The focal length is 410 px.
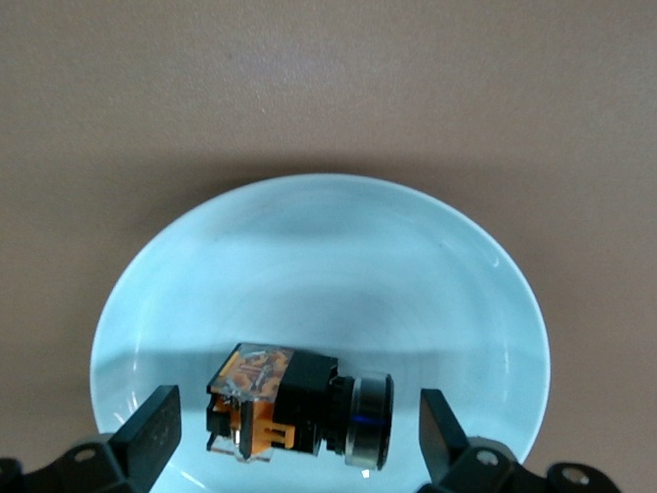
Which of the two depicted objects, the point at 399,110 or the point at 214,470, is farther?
the point at 214,470

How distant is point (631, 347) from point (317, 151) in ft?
0.545

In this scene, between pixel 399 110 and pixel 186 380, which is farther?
pixel 186 380

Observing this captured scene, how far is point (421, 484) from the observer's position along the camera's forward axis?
0.193m

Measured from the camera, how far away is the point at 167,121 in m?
0.153

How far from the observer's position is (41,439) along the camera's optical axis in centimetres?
18.7

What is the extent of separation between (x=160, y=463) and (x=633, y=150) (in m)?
0.210

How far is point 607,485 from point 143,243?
166 millimetres

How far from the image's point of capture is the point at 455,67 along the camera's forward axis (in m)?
0.150

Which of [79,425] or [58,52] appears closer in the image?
[58,52]

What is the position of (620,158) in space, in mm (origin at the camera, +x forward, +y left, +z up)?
(161, -116, 35)

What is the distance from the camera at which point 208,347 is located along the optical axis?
0.174 meters

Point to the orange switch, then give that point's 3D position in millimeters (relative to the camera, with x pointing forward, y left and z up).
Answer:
(296, 405), at (144, 11, -56)

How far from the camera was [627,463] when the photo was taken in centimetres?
19.9

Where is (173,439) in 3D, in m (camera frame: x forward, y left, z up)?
(0.145, 0.055, -0.069)

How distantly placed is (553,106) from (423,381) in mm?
125

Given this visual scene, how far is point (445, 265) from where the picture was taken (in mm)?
163

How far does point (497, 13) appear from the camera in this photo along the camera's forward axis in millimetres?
146
